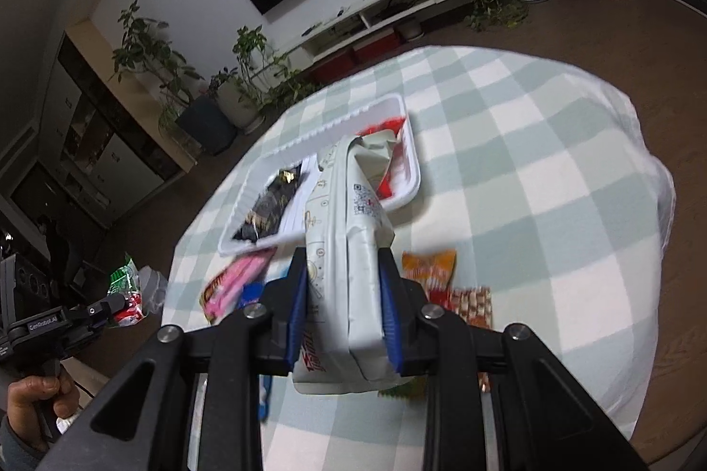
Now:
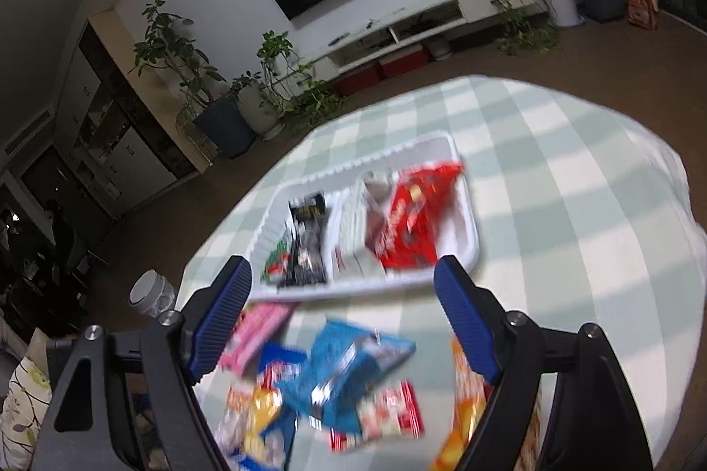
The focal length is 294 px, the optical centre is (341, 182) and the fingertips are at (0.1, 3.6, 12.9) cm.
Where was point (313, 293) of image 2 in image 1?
[283, 236]
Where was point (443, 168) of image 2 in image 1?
[388, 122]
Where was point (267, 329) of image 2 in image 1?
[246, 276]
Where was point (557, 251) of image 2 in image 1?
[496, 180]
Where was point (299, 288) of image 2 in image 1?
[272, 237]
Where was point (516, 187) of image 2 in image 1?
[459, 132]
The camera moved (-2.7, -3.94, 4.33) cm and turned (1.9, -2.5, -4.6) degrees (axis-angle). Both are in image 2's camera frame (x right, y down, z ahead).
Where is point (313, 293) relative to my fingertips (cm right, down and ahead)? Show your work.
In image 1: (283, 236)
Lens distortion: small
Without the rotation = (283, 236) rotated by (-1.9, 2.5, 4.6) degrees = (291, 241)
Shift in y = 241 - 293 = -52 px
Pixels from centre = 241 - 182 = 59 px
Depth = (focal length * move down - pixels from centre * move ahead) / shift = (294 * (-3.94) - 59 * 4.33) / (-52) = (-1158.36 - 255.47) / (-52) = -1413.83 / (-52) = 27.2 cm
Right of the camera ~ -2.8 cm
Down from the camera ~ 11.0 cm
From the fingertips = (right, down, depth) - fingertips = (-2.8, 11.0, 27.2) - (0.1, 3.6, 12.9) = (-2.9, 7.4, 14.3) cm
Between the fingers? no
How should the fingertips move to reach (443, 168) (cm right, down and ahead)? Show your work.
In image 1: (388, 122)
Lens distortion: small
Without the rotation = (388, 122) rotated by (-1.9, 2.5, 4.6) degrees = (405, 136)
Shift in x = 405 - 443 = -38 px
Pixels from centre = 405 - 341 = 64 px
Depth = (focal length * move right - pixels from centre * move ahead) / shift = (294 * (-2.7) - 64 * 4.33) / (-38) = (-793.8 - 277.12) / (-38) = -1070.92 / (-38) = 28.2 cm
Right of the camera ~ 10.2 cm
Down from the camera ~ -1.4 cm
From the fingertips = (right, down, depth) - fingertips = (10.2, -1.4, 28.2) - (0.1, 3.6, 12.9) = (10.1, -5.0, 15.3) cm
Between the fingers? no
